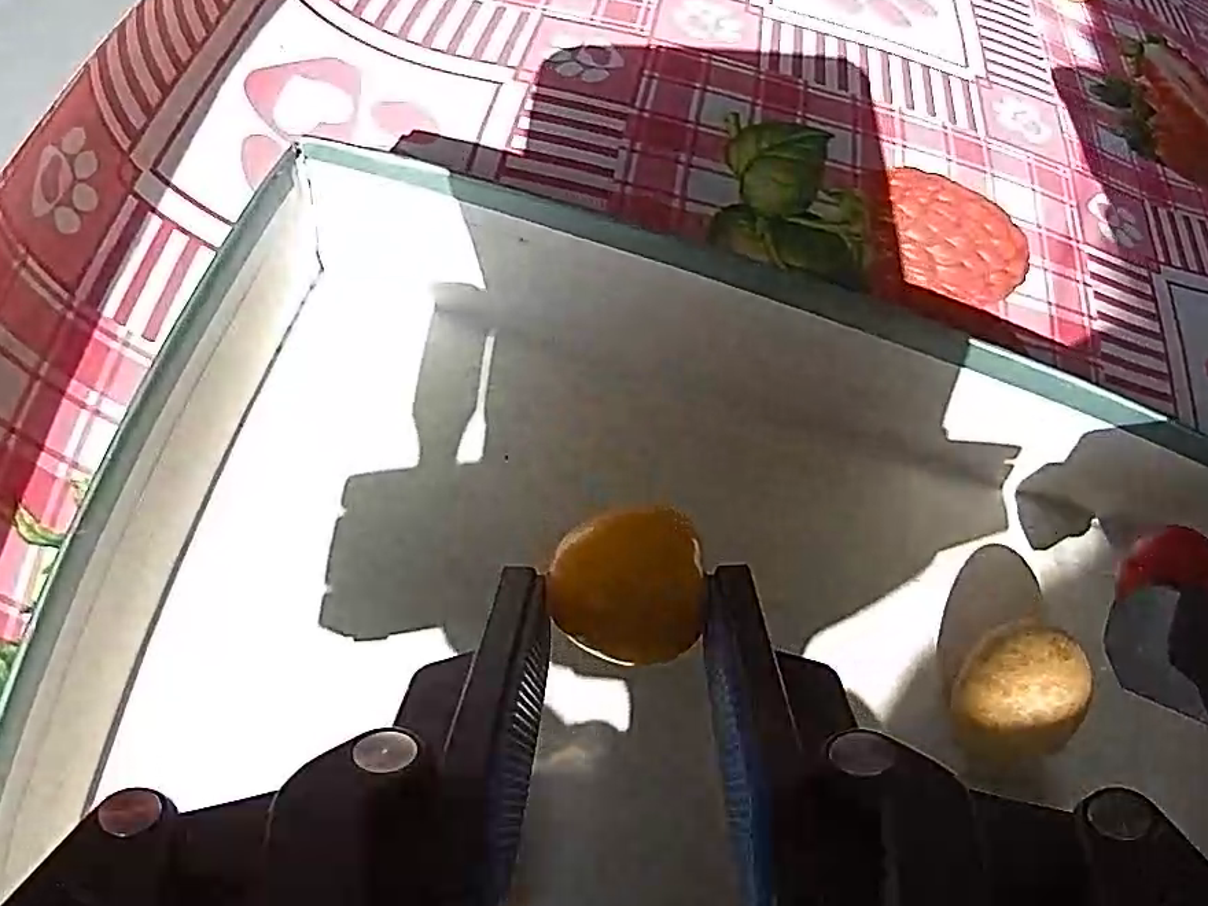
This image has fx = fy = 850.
**Horizontally speaking, does the red cherry tomato at pixel x=1178, y=553 need to move left or right to be in the middle of the image?**
left

**Which direction, right or left, would a robot push the red cherry tomato at pixel x=1178, y=553 to get it to the white tray at pixel x=415, y=368?**
left

**is the yellow-orange tomato at pixel x=629, y=566 less than 5 centimeters across
Write 1 for yes and 0 for no.**
1

**The white tray at pixel x=415, y=368 is the destination. Which way should the yellow-orange tomato at pixel x=629, y=566 be pushed: left or right?**
left

